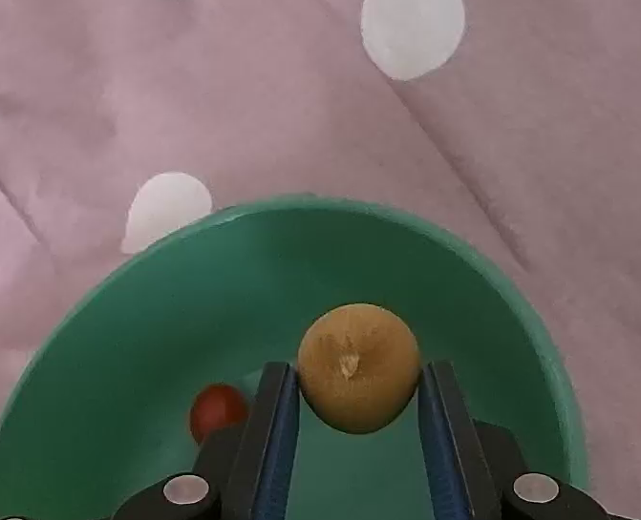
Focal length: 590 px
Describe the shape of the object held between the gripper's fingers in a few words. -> Round, like a ball
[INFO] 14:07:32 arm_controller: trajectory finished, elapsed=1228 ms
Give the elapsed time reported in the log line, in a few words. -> 1228 ms
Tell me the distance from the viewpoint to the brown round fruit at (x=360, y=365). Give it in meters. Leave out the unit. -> 0.114
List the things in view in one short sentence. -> A round brown fruit or vegetable held by a two-fingered gripper, a small red round item, a green bowl and a pink cloth with white spots are in view.
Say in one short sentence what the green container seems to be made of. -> It seems to be made of plastic.
